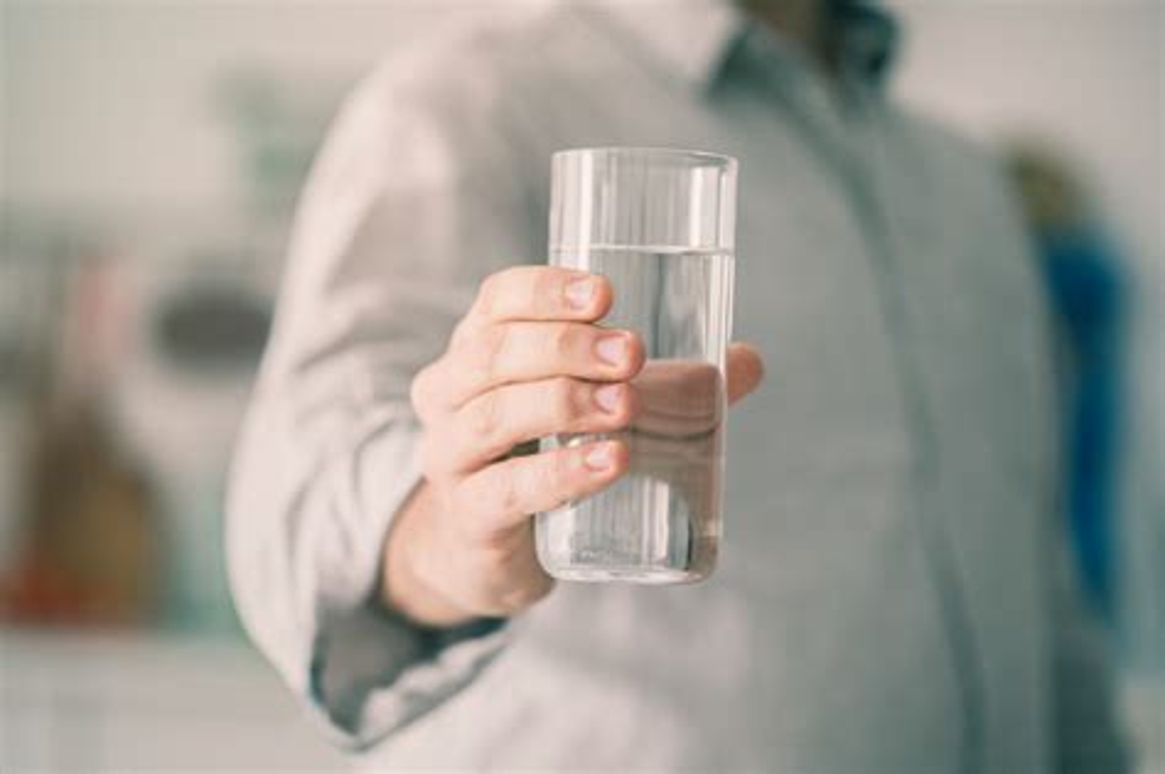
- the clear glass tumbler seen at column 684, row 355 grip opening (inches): 2.5
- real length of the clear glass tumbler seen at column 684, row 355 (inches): 5.6
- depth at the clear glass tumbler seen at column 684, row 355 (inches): 32.4
